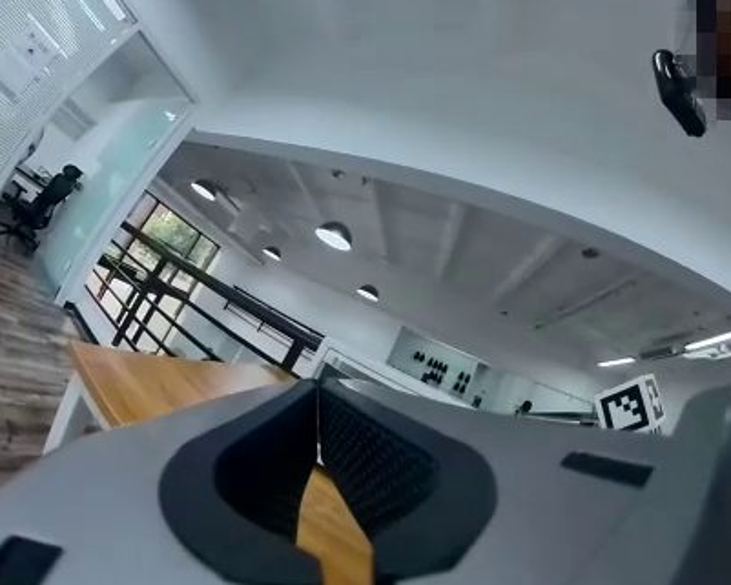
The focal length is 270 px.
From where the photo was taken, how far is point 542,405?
631.5cm

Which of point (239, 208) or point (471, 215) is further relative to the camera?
point (239, 208)

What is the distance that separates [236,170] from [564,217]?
6.161 metres

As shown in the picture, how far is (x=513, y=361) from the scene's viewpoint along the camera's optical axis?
6453mm

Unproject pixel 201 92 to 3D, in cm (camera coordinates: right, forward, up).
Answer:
(-158.0, 196.3, 197.3)

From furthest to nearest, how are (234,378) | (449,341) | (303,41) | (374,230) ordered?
1. (449,341)
2. (374,230)
3. (303,41)
4. (234,378)

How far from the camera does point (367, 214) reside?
5.319 metres

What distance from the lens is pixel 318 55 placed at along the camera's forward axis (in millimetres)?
2171

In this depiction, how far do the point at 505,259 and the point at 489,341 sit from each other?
8.286 feet

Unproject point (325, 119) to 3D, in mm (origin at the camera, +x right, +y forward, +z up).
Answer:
(-277, 1855, 1338)

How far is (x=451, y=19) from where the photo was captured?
1728 millimetres

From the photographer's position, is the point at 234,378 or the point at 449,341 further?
the point at 449,341

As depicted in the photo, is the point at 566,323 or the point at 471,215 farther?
the point at 566,323

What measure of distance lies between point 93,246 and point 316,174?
12.483 ft

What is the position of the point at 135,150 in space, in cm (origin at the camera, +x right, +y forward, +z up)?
(-219.3, 185.5, 132.9)

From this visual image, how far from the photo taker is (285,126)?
1.897 metres

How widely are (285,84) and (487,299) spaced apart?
6.156 metres

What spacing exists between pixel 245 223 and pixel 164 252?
4.128 meters

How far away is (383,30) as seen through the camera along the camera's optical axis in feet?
6.504

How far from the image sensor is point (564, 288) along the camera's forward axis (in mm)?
4801

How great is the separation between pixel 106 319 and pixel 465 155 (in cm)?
323.2

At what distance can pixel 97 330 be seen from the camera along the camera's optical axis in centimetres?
170.8

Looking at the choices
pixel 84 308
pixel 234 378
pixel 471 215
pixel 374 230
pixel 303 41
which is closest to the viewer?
pixel 234 378
